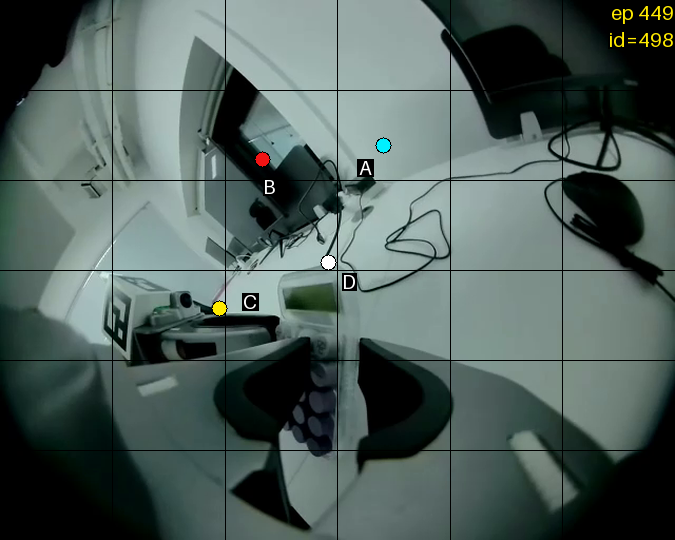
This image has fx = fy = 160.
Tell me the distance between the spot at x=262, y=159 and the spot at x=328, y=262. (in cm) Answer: 97.6 cm
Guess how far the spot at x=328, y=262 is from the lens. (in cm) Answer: 33.5 cm
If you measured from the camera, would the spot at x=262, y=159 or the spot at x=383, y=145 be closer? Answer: the spot at x=383, y=145
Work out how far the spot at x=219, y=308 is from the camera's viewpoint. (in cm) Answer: 87.1 cm
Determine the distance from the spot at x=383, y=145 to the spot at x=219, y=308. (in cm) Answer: 119.1 cm
